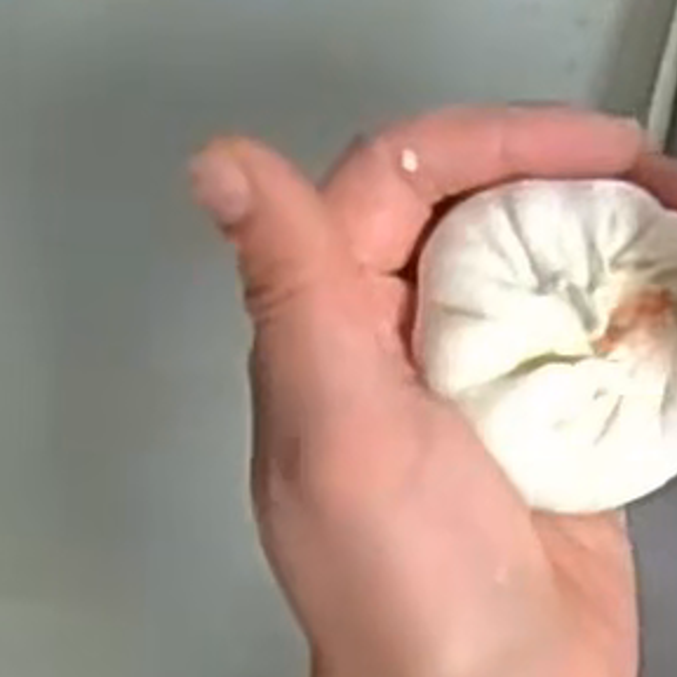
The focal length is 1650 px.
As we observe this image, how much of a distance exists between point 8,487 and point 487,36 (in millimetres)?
239

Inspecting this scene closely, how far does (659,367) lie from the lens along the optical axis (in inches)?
11.87

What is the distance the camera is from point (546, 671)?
299mm

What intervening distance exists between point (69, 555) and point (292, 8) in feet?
0.710

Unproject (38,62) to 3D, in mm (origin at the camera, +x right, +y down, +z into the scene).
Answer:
(-107, -99, 586)

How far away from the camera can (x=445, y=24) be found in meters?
0.605

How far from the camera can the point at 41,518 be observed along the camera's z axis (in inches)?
23.37

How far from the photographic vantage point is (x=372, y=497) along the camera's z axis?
282mm

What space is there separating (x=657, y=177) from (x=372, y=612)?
0.326 ft

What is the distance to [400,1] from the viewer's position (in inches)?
23.96

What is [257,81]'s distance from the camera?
0.603 metres

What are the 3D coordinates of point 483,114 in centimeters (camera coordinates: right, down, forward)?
(2.8, -4.3, 31.7)

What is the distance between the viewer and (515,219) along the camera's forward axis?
308 mm

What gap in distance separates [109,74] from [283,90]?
6.3 centimetres

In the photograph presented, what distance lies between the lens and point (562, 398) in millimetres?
300

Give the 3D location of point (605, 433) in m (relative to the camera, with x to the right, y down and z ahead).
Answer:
(0.049, 0.017, 0.302)
